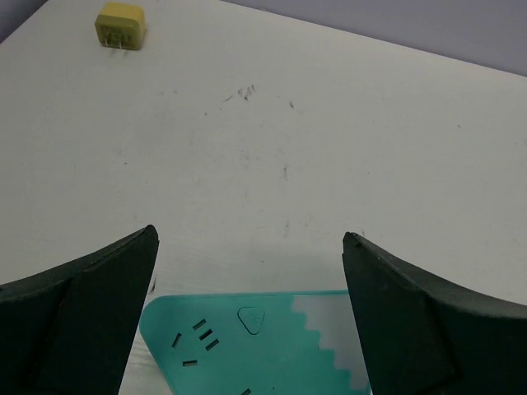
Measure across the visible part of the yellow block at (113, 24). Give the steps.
Real size ≈ 4.8 cm
Edge pixels: (95, 23), (144, 28)
Size in the image = sqrt((144 - 95)^2 + (28 - 23)^2) = 49 px
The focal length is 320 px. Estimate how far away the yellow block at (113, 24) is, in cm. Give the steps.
Depth = focal length * real size / size in the image = 320 * 4.8 / 49 = 31.3 cm
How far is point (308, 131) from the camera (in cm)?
32.3
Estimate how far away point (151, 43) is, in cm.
35.7
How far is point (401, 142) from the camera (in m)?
0.337
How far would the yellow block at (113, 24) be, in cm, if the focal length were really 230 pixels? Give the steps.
Depth = focal length * real size / size in the image = 230 * 4.8 / 49 = 22.5 cm
